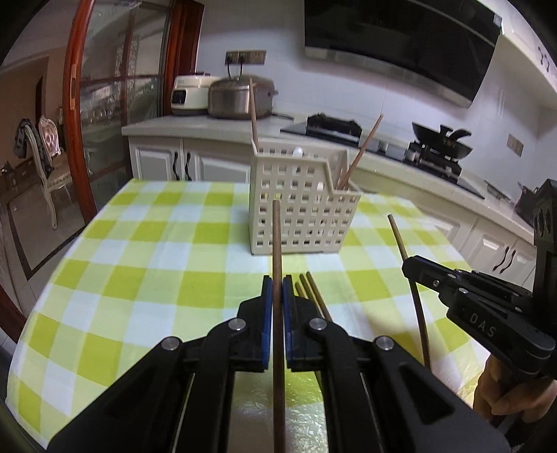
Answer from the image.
Guess how far the spot at pixel [152, 156] is from the lens. [inches] No need to be exact. Format: JSON
=> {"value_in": 31}
I'm trying to figure out if the spot at pixel [435, 350] or the spot at pixel [190, 176] is closer to the camera. Which? Format: JSON
=> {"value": "spot at pixel [435, 350]"}
What is the distance between the spot at pixel [190, 293] and the spot at pixel [245, 95], measured point to point? [inches] No need to be exact. Format: JSON
=> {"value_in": 32}
i need the depth for the spot at pixel [245, 95]
[inches] No need to be exact. Format: JSON
=> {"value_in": 30}
Where along the depth axis is the spot at pixel [375, 87], counting from the camera? [inches] No need to be exact. Format: JSON
=> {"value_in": 34}
Where along the depth axis is the spot at pixel [190, 293], counting from the camera? [inches] No need to be exact. Format: JSON
=> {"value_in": 9}
